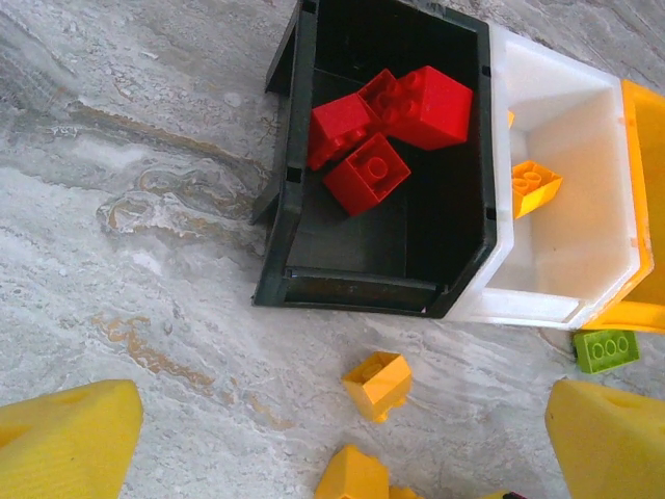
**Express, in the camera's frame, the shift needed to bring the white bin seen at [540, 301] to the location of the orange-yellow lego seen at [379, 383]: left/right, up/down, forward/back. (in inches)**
left: 4.5 inches, down: 1.6 inches, back: 1.6 inches

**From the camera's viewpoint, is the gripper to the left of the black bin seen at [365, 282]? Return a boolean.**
true

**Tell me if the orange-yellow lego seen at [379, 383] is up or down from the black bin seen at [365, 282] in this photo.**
down

